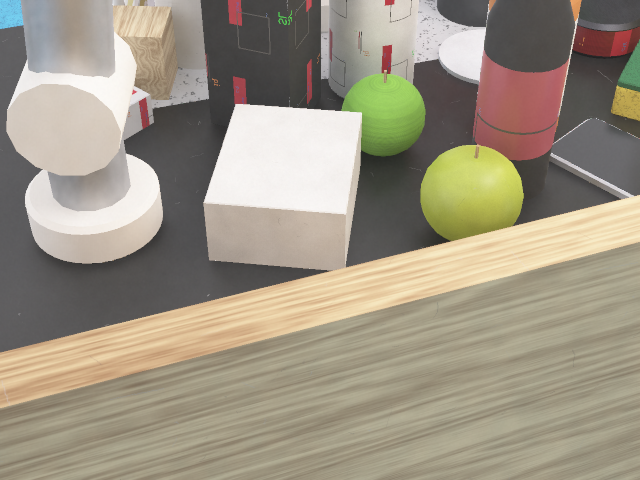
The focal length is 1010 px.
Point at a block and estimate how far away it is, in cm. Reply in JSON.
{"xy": [149, 46], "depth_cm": 83.2}
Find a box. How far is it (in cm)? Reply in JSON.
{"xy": [284, 187], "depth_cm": 69.2}
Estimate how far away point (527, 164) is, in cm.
74.2
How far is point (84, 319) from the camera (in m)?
0.67
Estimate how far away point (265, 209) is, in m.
0.68
